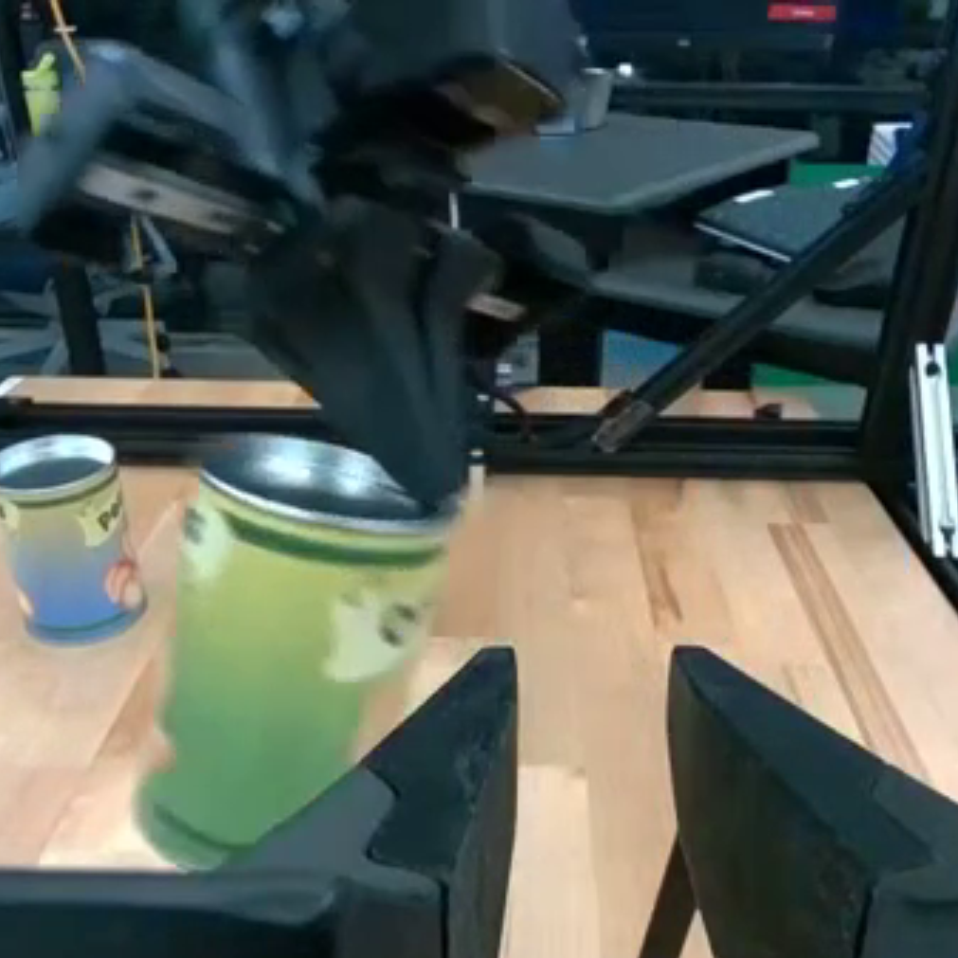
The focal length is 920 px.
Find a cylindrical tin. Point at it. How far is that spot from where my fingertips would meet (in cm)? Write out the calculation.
Where the fingertips would meet: at (589, 682), depth ≈ 11.0 cm
Cylindrical tin: at (49, 473), depth ≈ 49.1 cm
Forward = object depth - fingertip depth = 49.1 - 11.0 = 38.1 cm
Right of the fingertips ≈ -25.3 cm
Down from the fingertips ≈ -4.5 cm
Total distance = √(forward² + right² + down²) = √(38.1² + (-25.3)² + (-4.5)²) = 46.0 cm
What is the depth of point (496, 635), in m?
0.532
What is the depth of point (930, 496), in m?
0.628
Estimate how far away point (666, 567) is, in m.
0.600
